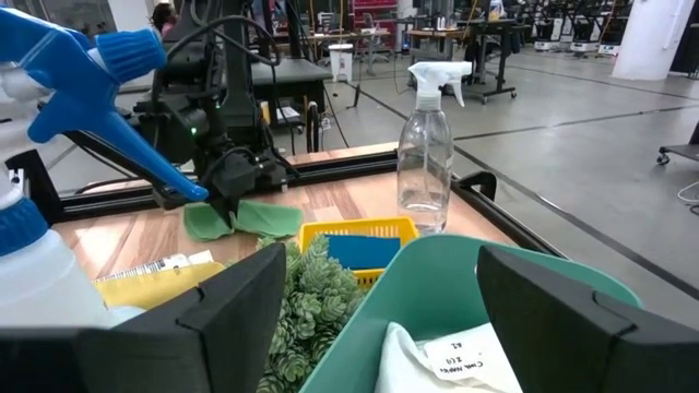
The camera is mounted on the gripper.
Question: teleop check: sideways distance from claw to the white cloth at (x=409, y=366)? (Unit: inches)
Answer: Roughly 1.4 in to the right.

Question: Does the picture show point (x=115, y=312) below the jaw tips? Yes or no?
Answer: Yes.

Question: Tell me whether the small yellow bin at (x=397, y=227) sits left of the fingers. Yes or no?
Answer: no

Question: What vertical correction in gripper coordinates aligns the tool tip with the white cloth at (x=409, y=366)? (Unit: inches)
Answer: It's 6.3 in down in the gripper's frame.

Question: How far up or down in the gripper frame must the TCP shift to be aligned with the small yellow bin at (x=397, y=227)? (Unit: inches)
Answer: You'd move 6.0 in down.

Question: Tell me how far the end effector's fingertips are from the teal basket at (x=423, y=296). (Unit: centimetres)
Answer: 26.2 cm in a straight line.

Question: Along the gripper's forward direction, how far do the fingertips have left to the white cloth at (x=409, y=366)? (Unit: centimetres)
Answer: That'd be 11.4 cm.

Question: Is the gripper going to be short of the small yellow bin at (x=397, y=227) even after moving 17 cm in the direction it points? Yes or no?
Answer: yes

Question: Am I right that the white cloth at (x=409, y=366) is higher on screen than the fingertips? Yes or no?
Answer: No.

